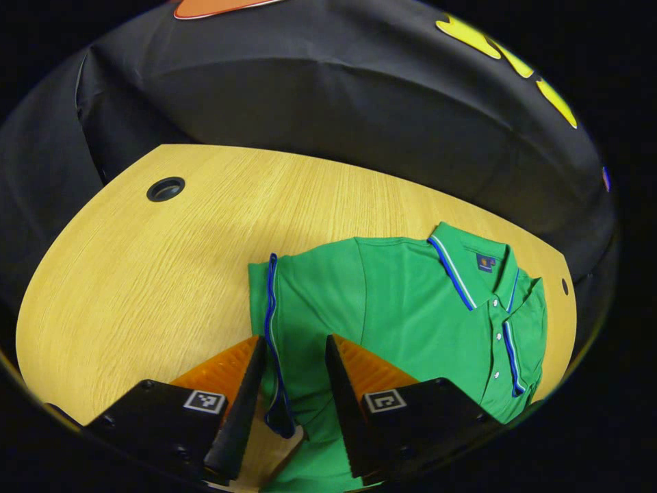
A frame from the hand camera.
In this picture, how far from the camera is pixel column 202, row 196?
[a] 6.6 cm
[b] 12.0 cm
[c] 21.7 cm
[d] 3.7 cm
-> c
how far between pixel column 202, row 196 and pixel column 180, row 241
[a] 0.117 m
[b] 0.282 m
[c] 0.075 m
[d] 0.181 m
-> c
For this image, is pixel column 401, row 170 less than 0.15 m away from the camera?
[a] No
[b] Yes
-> a
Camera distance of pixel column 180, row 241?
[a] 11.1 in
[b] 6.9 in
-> b
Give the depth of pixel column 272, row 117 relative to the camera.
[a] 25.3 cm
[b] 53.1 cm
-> a
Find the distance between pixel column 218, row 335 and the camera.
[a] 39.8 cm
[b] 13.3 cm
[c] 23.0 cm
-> b
